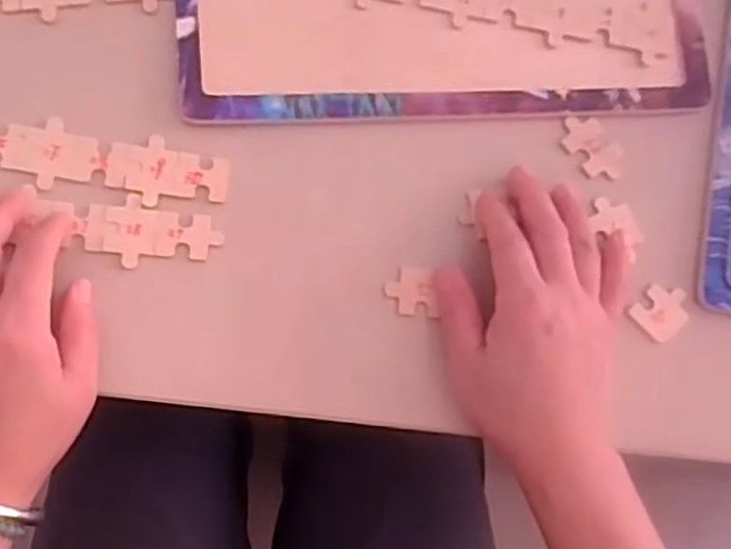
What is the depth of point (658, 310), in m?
0.41
